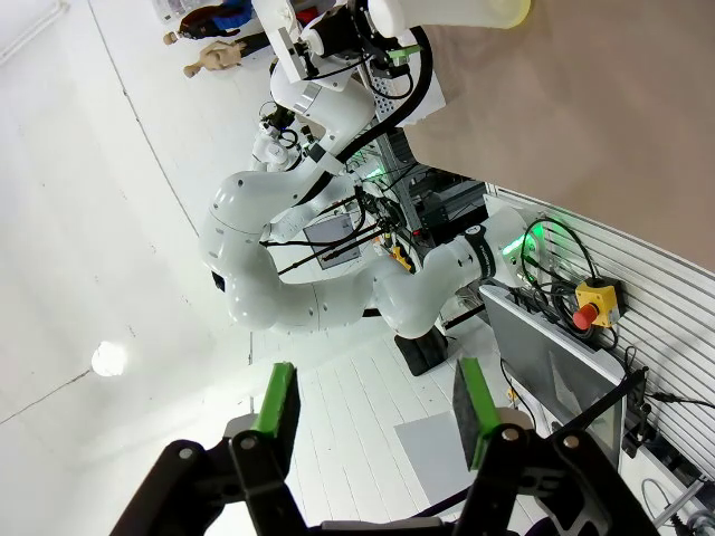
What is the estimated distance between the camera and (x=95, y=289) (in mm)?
4001

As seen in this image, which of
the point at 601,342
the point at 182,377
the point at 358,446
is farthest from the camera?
the point at 182,377

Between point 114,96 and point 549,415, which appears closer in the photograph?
point 549,415

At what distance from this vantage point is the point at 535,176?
0.54m

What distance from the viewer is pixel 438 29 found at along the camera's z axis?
568 millimetres

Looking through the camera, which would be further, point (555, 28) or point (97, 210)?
point (97, 210)

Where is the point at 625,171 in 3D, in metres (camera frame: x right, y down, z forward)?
(0.287, -0.108, 0.364)

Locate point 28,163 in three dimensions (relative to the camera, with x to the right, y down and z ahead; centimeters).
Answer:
(-363.6, -118.0, 324.6)

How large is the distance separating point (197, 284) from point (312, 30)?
170.59 inches

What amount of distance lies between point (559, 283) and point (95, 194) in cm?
442.1

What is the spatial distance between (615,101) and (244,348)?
14.805 feet

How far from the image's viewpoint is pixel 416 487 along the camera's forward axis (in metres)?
2.35

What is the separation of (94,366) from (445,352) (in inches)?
170.82

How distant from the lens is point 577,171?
446 mm

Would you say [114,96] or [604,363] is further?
[114,96]

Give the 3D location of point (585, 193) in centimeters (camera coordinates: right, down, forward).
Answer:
(28.3, -9.7, 44.9)

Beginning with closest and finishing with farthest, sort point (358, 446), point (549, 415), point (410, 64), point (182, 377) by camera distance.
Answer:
point (410, 64), point (549, 415), point (358, 446), point (182, 377)

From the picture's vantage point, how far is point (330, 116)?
61.2cm

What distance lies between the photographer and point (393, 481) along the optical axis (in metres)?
2.45

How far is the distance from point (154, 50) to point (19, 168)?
6.581 feet

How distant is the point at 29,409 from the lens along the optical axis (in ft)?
12.35

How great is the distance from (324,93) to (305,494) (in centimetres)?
274.8

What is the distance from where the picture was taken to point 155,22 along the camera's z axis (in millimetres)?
3204
